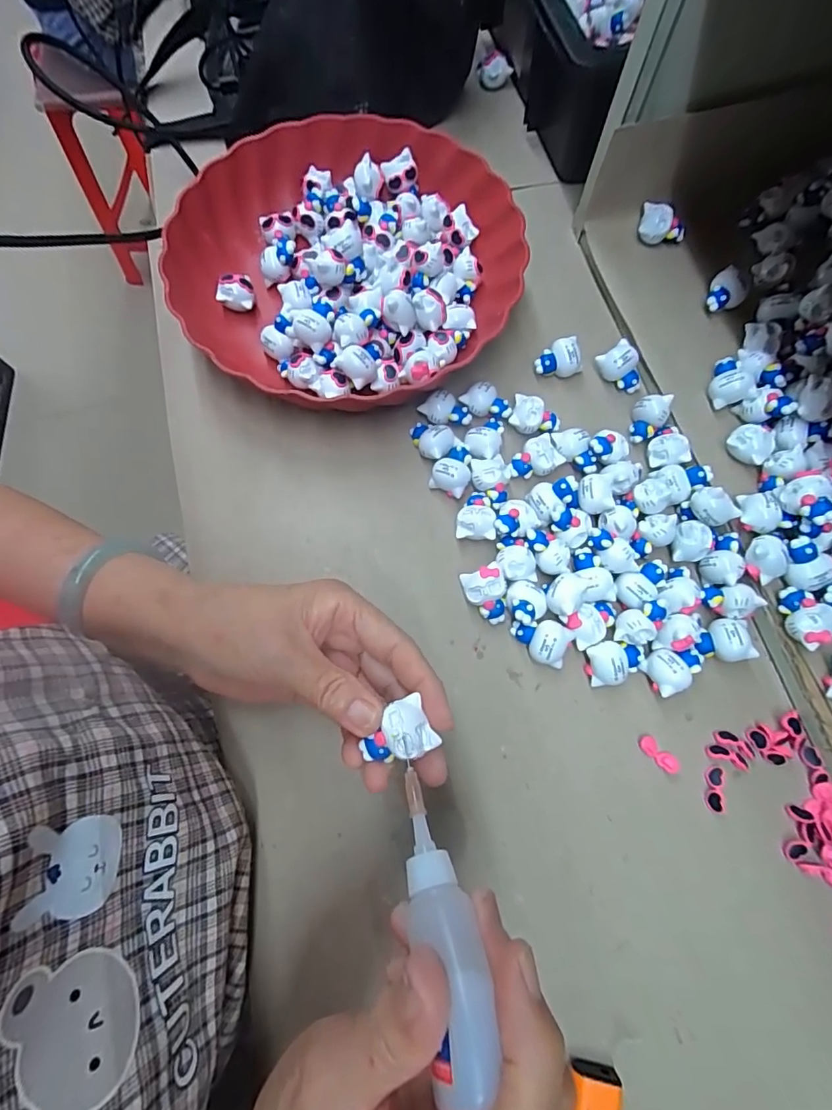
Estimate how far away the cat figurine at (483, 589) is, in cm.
30.0
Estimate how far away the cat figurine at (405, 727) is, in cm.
21.7
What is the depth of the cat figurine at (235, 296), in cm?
35.8
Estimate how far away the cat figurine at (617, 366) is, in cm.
34.5
